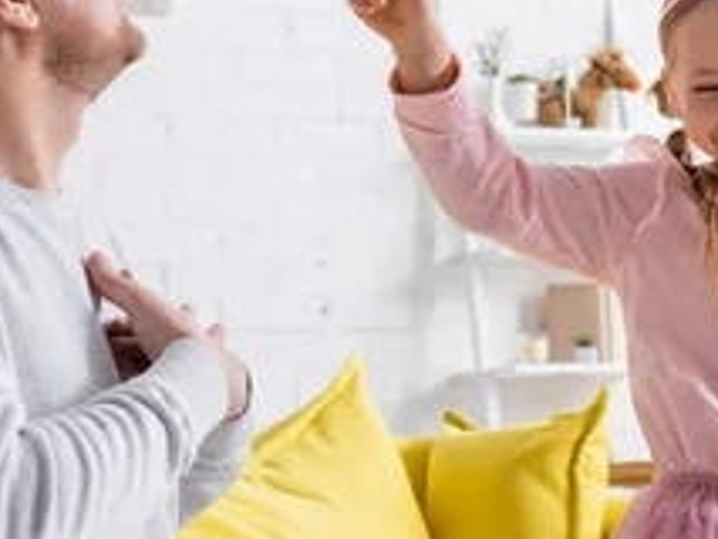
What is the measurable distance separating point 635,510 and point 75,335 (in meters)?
0.77

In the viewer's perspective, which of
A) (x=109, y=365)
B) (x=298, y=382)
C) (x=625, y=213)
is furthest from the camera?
(x=298, y=382)

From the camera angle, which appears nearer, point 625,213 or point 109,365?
point 109,365

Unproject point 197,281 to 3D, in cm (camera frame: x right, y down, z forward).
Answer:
(-37, 3, 446)

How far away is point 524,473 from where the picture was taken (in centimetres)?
308

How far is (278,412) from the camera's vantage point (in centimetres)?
447

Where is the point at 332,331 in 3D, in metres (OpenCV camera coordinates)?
(-0.06, 0.14, 4.56)

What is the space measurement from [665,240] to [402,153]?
271 cm

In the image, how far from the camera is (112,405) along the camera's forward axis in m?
1.35

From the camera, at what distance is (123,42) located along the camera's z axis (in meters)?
1.64

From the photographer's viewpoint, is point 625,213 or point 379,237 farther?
point 379,237

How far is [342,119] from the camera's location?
458 cm

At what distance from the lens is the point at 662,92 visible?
6.97 feet

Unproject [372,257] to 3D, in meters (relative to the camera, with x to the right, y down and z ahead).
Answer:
(0.03, -0.03, 4.61)

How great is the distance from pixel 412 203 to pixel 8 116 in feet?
10.3

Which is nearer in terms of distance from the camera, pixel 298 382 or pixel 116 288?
pixel 116 288

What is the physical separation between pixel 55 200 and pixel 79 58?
0.43ft

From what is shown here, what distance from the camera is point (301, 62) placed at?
14.9 ft

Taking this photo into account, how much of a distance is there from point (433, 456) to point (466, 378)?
1391 millimetres

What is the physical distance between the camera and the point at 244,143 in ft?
14.8

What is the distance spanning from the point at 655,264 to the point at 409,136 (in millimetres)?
297

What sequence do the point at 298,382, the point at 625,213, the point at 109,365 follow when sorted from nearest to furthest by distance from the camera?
the point at 109,365 → the point at 625,213 → the point at 298,382

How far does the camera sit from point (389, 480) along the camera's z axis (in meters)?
3.11
